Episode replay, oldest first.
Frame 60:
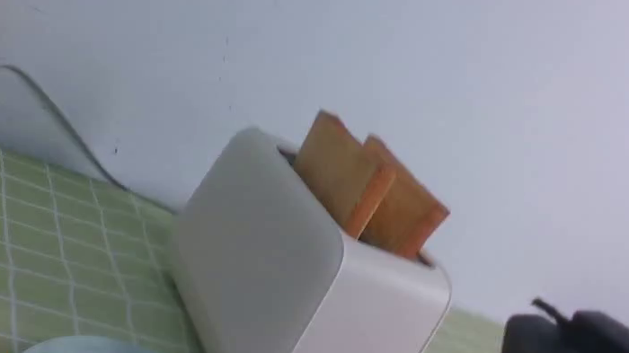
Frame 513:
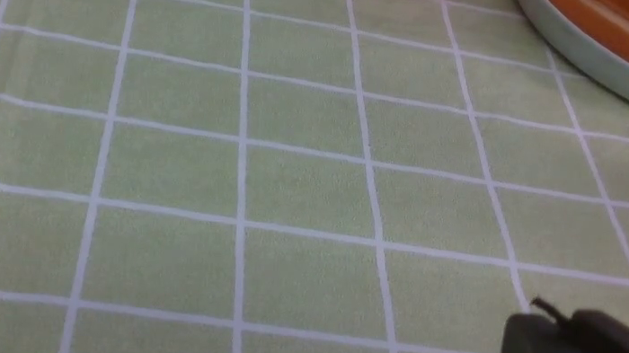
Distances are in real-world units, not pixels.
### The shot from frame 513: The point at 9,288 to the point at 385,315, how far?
10.8 cm

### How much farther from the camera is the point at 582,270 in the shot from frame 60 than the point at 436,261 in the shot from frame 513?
94.6 cm

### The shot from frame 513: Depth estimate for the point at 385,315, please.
24.3 cm

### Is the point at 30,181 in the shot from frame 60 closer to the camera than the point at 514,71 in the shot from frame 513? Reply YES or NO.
NO

